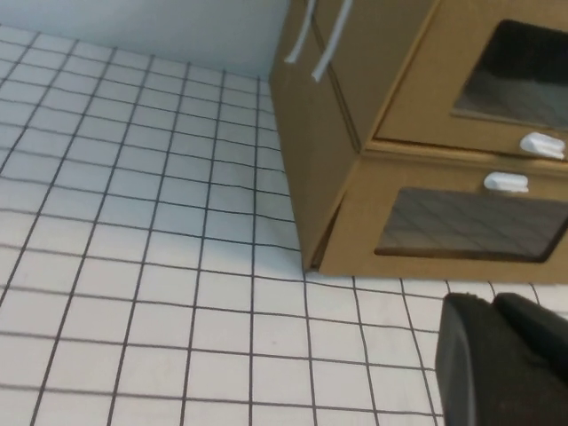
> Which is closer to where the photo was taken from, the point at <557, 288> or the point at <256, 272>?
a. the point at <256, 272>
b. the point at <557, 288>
a.
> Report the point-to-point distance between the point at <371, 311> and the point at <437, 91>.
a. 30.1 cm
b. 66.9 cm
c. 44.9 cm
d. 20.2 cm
d.
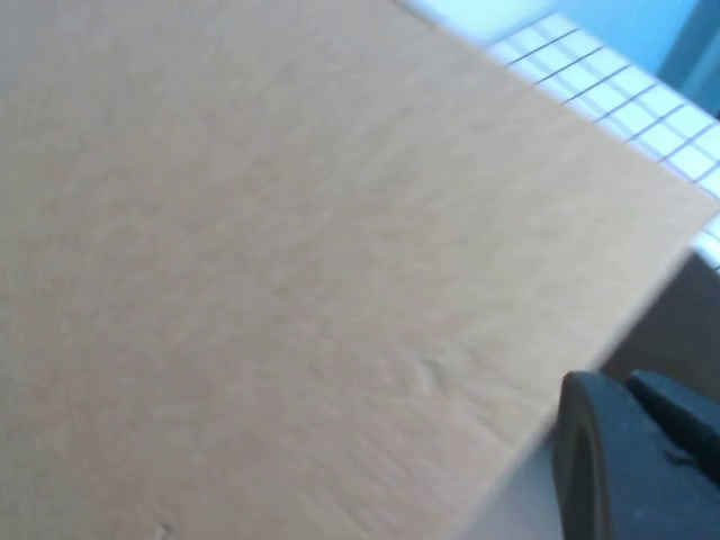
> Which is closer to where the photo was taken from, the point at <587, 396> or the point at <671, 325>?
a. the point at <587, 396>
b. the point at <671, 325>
a.
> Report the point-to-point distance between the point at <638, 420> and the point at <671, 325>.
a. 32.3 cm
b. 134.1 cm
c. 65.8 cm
a.
